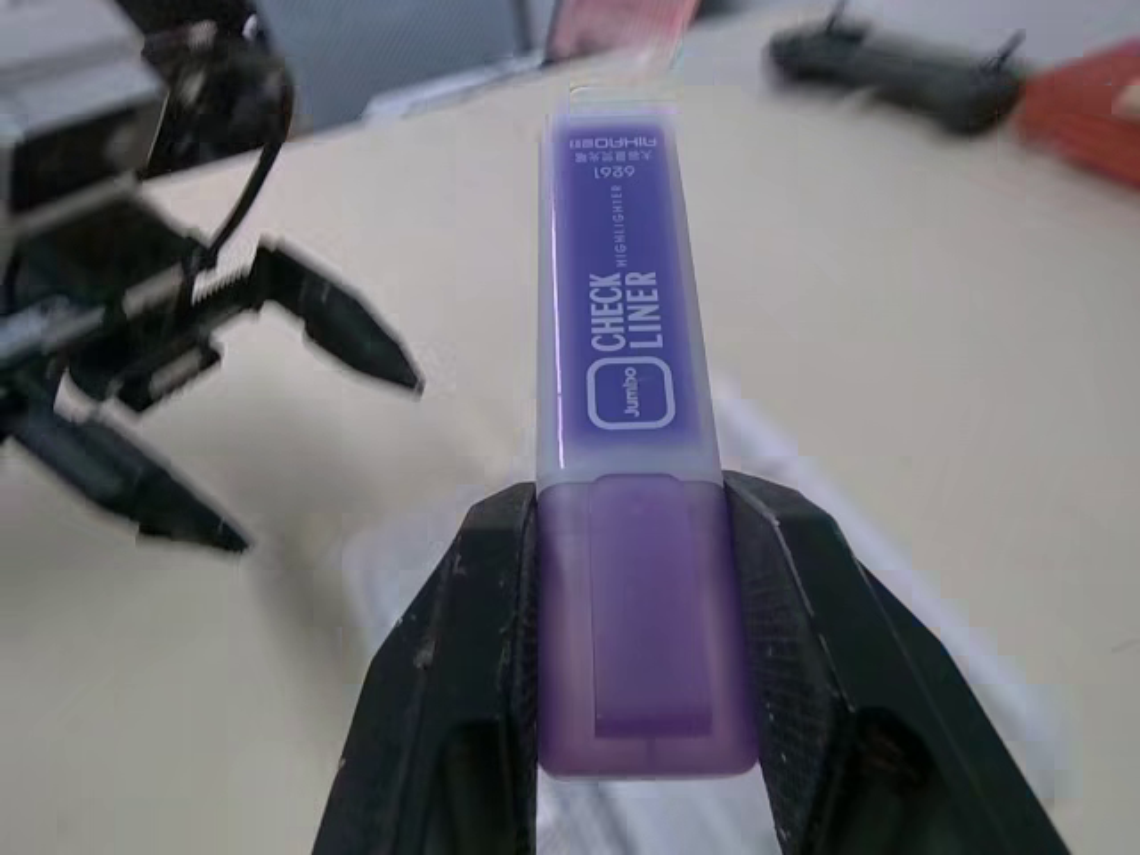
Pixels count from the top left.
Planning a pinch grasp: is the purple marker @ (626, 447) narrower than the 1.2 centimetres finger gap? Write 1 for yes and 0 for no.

0

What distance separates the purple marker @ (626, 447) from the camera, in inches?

4 inches.

